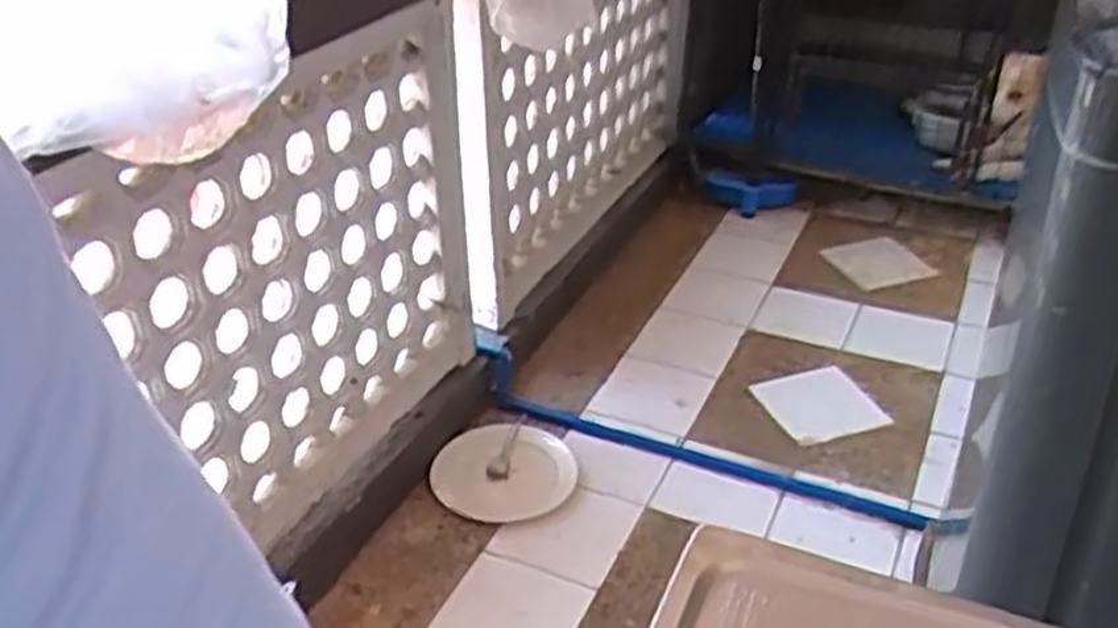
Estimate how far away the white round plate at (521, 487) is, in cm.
175.9
